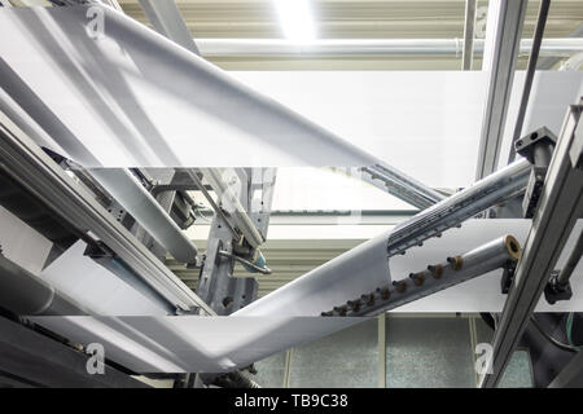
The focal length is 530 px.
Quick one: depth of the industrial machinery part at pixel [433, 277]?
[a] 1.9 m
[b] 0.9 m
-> a
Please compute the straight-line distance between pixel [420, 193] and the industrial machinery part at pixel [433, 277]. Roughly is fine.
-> 0.4 m
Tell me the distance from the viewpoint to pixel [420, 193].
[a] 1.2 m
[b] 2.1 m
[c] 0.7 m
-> b
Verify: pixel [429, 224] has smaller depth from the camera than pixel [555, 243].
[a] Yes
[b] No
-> b
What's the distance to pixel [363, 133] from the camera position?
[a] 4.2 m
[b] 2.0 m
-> b
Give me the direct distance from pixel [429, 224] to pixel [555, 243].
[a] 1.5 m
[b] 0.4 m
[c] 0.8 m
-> b
